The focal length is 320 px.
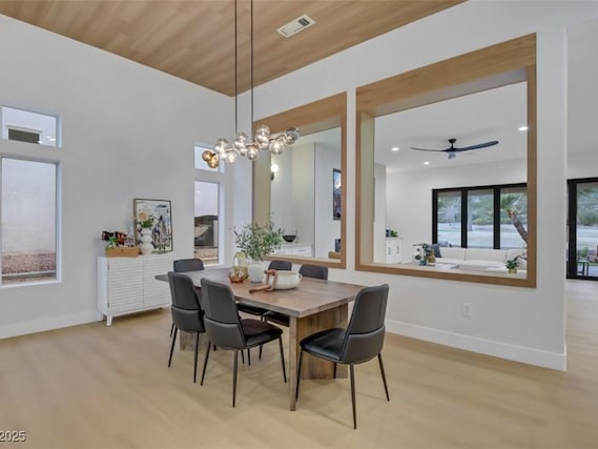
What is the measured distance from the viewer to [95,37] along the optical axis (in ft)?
13.1

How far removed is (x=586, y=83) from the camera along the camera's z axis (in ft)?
13.0

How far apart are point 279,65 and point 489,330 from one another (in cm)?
423

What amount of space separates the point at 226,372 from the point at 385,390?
4.32 feet

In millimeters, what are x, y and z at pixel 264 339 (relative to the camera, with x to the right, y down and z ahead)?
(-262, 870, 2458)

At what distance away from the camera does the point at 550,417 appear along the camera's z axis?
82.2 inches

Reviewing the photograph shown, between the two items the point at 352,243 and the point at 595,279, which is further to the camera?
the point at 595,279

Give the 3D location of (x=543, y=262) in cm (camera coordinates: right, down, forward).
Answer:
(217, 34, 285)

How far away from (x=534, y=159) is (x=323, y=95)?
2.67m

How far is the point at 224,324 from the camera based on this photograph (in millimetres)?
2268

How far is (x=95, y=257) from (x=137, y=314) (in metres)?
0.96

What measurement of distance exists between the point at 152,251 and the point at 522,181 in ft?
28.2

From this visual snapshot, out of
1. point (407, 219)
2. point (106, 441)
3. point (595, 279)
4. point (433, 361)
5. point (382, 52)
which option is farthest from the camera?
point (407, 219)

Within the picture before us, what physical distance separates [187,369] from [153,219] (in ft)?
8.49

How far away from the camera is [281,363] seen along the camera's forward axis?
2975mm

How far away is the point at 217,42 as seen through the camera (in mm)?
4020

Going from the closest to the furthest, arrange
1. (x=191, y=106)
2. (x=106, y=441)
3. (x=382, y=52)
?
(x=106, y=441) → (x=382, y=52) → (x=191, y=106)

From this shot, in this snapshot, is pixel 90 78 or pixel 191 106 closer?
pixel 90 78

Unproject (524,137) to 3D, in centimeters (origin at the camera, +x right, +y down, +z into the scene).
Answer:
(436, -168, 619)

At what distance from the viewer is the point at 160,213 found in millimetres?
4821

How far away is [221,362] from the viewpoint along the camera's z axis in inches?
118

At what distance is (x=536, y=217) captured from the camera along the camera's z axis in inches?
114
